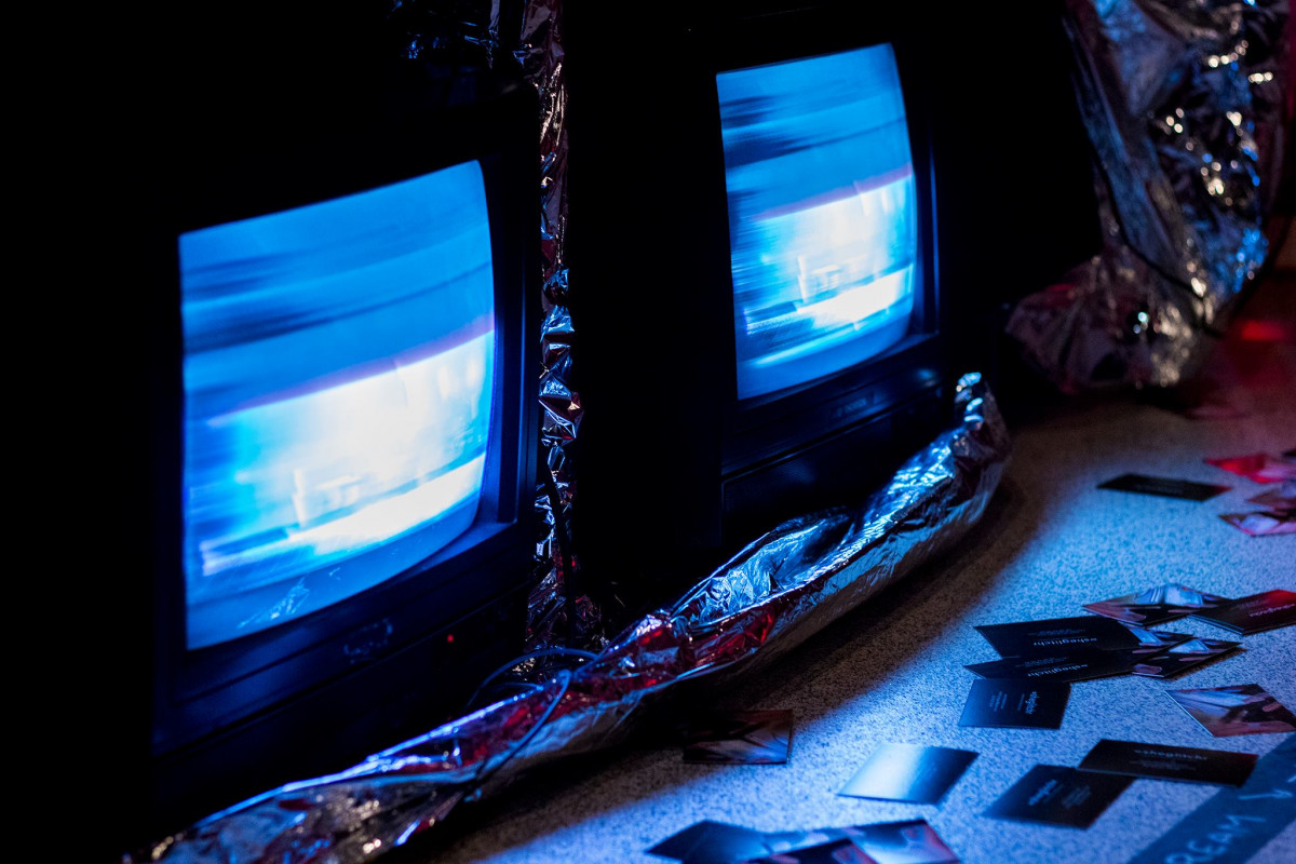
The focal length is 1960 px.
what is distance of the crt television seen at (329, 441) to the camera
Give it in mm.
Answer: 855
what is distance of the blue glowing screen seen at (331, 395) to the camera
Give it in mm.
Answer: 849
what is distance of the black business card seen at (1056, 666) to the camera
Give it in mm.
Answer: 1039
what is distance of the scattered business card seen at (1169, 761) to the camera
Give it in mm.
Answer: 935
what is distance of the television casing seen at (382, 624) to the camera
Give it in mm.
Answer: 903
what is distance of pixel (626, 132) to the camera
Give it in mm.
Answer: 1035
